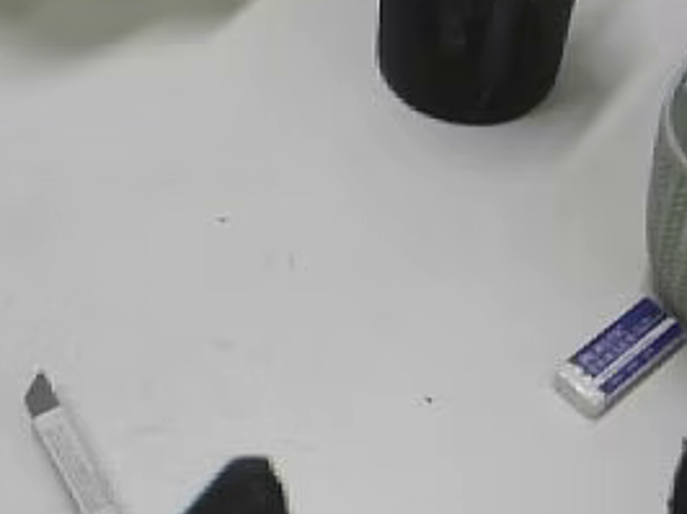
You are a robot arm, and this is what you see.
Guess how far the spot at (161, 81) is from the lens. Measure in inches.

about 20.2 inches

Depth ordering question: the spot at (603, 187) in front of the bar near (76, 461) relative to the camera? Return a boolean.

false

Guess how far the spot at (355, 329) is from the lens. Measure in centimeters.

about 44.9 centimeters

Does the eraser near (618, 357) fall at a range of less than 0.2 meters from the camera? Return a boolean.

false

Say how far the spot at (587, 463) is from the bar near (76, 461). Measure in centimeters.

about 16.5 centimeters

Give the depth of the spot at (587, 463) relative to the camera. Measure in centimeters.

about 42.0 centimeters

